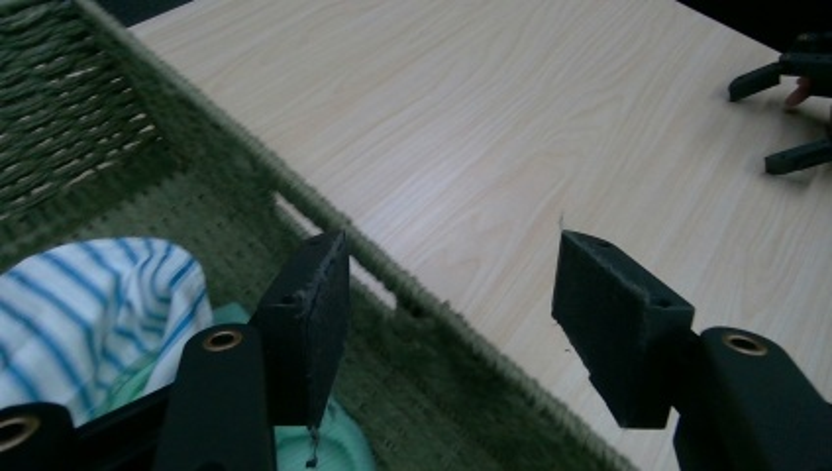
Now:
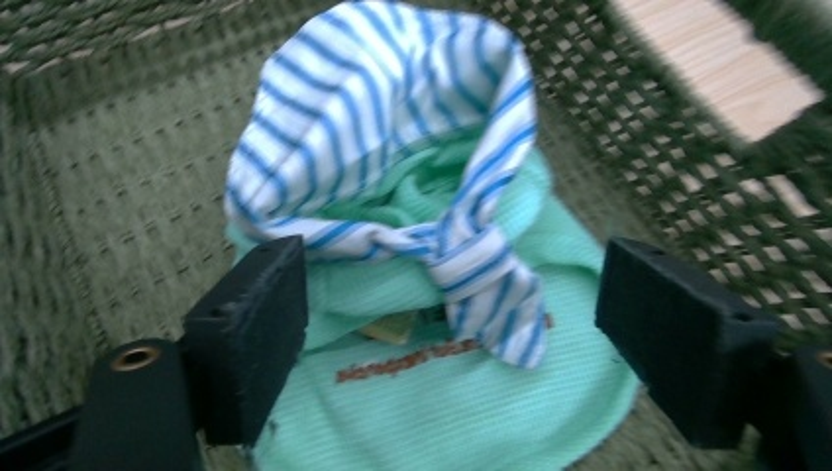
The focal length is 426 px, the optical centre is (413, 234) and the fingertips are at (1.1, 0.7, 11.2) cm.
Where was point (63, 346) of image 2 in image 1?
out of view
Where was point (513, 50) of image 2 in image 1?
[175, 284]
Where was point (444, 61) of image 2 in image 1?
[137, 290]
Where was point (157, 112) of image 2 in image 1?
out of view
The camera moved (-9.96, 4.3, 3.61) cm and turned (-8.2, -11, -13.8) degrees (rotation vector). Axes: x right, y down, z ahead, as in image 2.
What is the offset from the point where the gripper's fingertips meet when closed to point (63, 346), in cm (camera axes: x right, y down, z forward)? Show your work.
Same point in image 1: out of view, so can't triangulate
Depth: about 15.9 cm
Right of the camera = (x - centre x) * depth / focal length = (63 - 413) * 15.9 / 426 = -13.1 cm
Down from the camera = (y - centre y) * depth / focal length = (346 - 234) * 15.9 / 426 = 4.2 cm
From the fingertips = (right, down, depth) - fingertips = (-13.1, 4.2, 15.9) - (1.1, 0.7, 11.2) = (-14.2, 3.5, 4.7) cm
Between the fingers? no
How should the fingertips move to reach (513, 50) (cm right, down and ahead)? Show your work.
Same point in image 1: (175, 284)
Lens distortion: small
With the camera's turn undone = (175, 284) rotated by (8.2, 11, 13.8) degrees = (275, 177)
Shift in x = 275 - 513 = -238 px
Pixels from centre = 275 - 413 = -138 px
Depth = (focal length * move right - pixels from centre * move ahead) / shift = (426 * (-9.96) - (-138) * 3.61) / (-238) = (-4242.96 - (-498.18)) / (-238) = -3744.78 / (-238) = 15.7 cm
Right of the camera = (x - centre x) * depth / focal length = (513 - 413) * 15.7 / 426 = 3.7 cm
Down from the camera = (y - centre y) * depth / focal length = (50 - 234) * 15.7 / 426 = -6.8 cm
From the fingertips = (right, down, depth) - fingertips = (3.7, -6.8, 15.7) - (1.1, 0.7, 11.2) = (2.6, -7.5, 4.5) cm
Between the fingers? no
